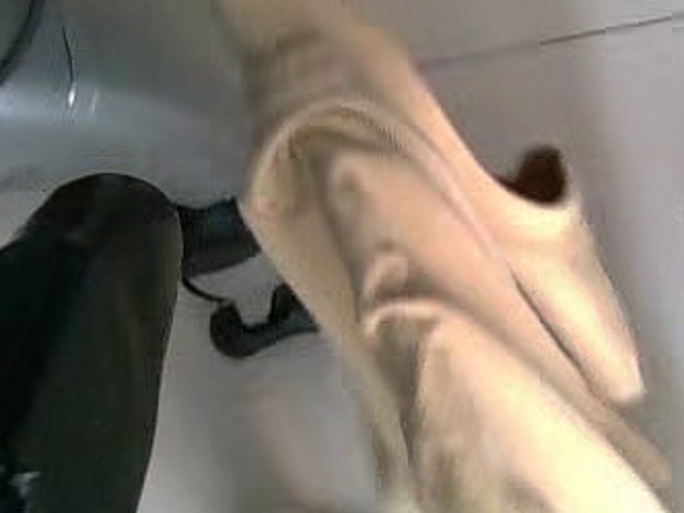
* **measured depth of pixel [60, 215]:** 8.7 cm
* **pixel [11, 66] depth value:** 32.9 cm
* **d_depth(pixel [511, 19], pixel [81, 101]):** 47.6 cm
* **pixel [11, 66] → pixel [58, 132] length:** 4.1 cm
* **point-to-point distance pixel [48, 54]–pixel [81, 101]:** 2.7 cm
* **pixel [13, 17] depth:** 33.2 cm
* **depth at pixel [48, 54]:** 34.4 cm
